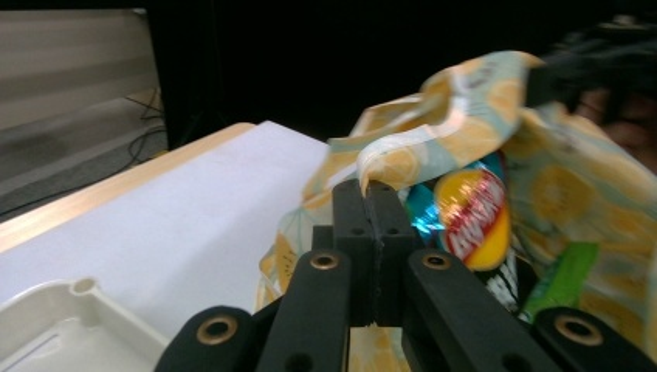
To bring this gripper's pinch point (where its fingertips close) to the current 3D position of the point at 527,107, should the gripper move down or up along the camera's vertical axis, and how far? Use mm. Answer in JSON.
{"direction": "up", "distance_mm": 50}

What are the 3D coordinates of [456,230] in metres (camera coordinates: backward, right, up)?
(-0.134, 0.052, -0.018)

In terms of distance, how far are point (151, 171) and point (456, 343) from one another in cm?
45.2

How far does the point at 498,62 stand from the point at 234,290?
0.261m

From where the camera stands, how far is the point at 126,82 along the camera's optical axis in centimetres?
150.3

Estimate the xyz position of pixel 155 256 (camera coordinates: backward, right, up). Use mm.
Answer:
(-308, -158, -66)

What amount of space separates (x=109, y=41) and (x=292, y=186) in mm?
1391

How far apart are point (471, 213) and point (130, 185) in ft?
1.298

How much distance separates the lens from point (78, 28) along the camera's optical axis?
4.081 feet

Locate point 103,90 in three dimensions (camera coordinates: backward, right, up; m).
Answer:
(-1.419, -0.958, 0.404)

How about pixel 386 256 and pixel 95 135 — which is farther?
pixel 95 135

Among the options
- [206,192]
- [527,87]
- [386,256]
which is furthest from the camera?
[206,192]

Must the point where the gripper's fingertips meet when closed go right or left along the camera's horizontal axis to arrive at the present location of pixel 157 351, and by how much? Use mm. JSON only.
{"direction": "left", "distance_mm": 122}

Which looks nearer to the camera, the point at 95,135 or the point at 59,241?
the point at 59,241

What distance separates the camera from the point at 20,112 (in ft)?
3.855

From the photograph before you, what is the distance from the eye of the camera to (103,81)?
1.404m

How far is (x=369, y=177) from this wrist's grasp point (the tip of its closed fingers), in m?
0.013

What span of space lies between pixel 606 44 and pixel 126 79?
172.4 centimetres

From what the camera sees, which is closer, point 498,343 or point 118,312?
point 498,343

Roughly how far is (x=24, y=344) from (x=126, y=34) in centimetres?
155.5

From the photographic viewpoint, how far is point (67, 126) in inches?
64.53

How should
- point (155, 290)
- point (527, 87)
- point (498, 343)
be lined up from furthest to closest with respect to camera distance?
point (155, 290) → point (527, 87) → point (498, 343)

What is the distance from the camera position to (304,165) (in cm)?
48.2

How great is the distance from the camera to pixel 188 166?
1.408ft

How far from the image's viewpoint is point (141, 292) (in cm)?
27.7

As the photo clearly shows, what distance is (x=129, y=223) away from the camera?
0.334 metres

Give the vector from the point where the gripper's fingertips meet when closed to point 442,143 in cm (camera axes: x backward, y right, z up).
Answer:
(-3.2, 3.9, 2.5)
